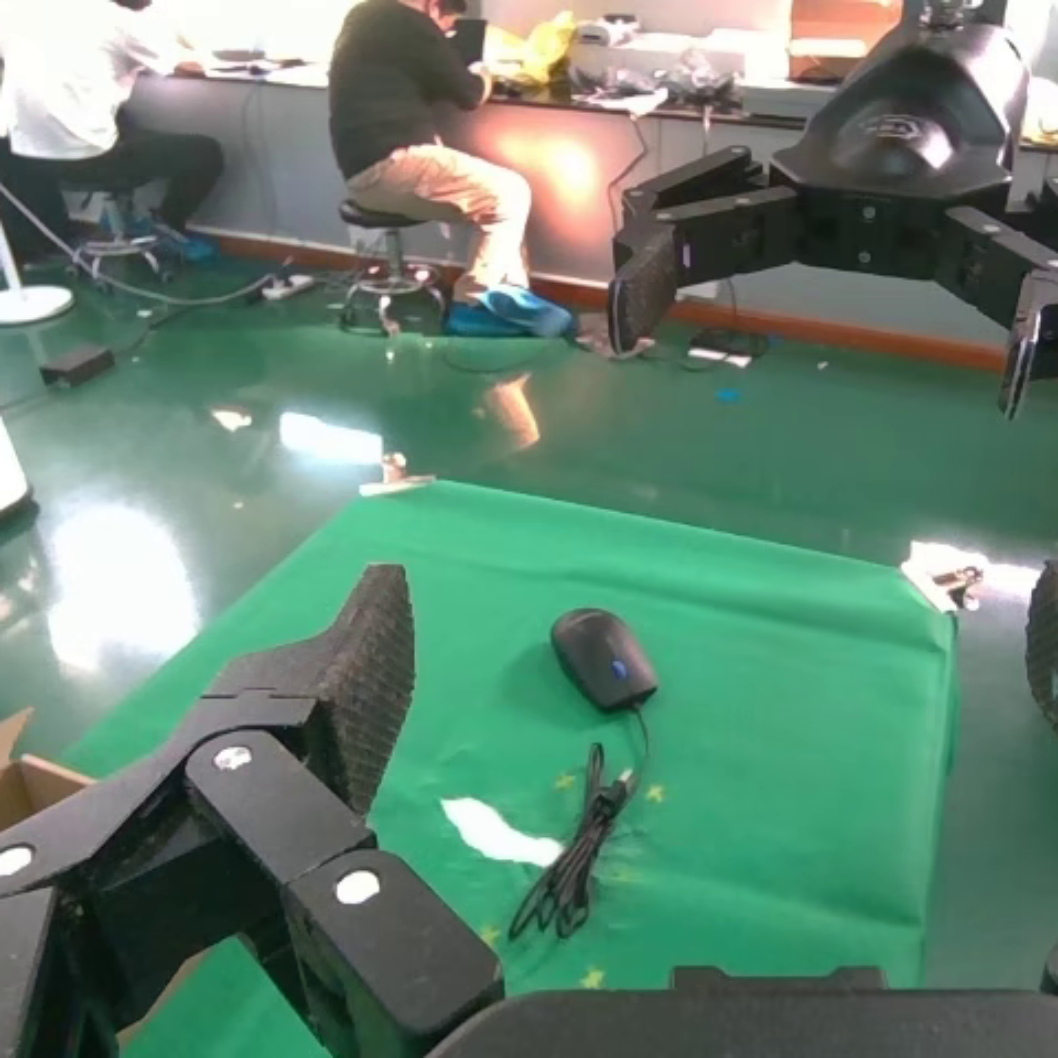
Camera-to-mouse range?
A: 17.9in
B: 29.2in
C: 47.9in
B
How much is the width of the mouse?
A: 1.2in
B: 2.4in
B
